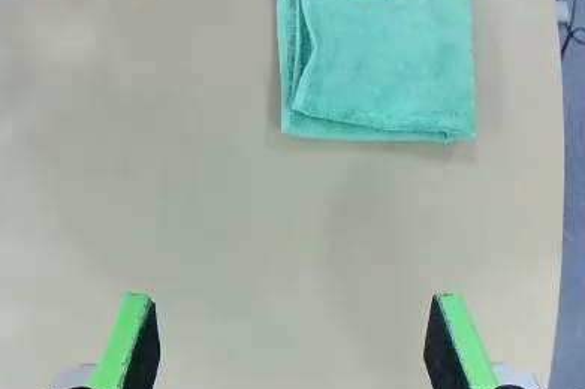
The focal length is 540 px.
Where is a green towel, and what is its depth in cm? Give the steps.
Position in the image: (376, 66)
Endpoints: (279, 43), (472, 43)
Apparent span = 472 - 279 = 193 px
Real span ~ 17.7 cm
Distance from the camera = focal length * real span / apparent span = 540 * 17.7 / 193 = 49.5 cm
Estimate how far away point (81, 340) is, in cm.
49.0
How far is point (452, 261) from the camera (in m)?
0.478
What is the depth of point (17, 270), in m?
0.497
